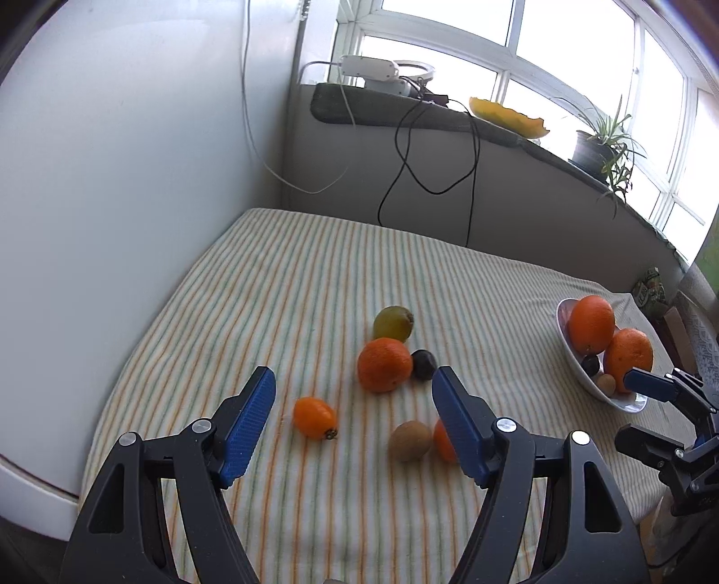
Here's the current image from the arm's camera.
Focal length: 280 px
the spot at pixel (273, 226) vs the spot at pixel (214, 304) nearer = the spot at pixel (214, 304)
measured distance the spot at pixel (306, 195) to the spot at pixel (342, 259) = 31.4cm
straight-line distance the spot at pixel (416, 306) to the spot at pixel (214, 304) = 19.4cm
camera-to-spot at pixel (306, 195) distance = 55.1cm
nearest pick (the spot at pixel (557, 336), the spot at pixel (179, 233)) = the spot at pixel (179, 233)
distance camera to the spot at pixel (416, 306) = 27.1cm
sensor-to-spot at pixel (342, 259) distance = 30.6cm
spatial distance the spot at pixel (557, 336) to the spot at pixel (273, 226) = 38.7cm
